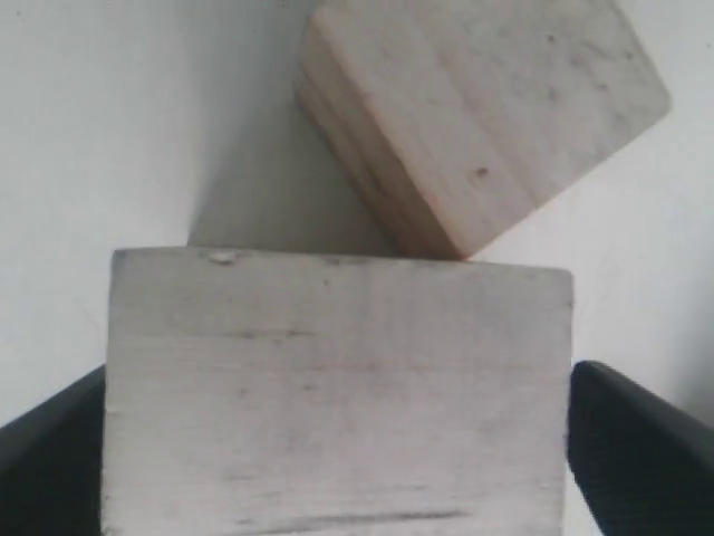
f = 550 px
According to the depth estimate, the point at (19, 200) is 6 inches from the camera.
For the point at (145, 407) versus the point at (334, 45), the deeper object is the point at (334, 45).
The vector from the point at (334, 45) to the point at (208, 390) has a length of 3 inches.
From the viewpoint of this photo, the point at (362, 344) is 4 inches away.
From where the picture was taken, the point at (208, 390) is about 3 inches away.
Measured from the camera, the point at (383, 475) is 4 inches away.
